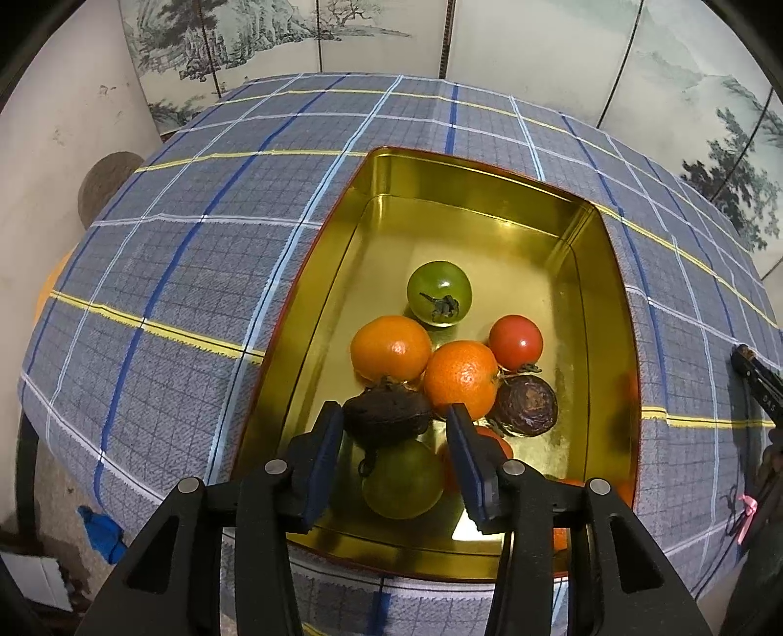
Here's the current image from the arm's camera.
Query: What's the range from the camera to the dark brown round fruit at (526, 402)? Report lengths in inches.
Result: 5.4 inches
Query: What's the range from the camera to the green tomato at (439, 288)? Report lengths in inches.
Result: 6.0 inches
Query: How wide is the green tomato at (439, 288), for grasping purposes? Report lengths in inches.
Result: 1.4 inches
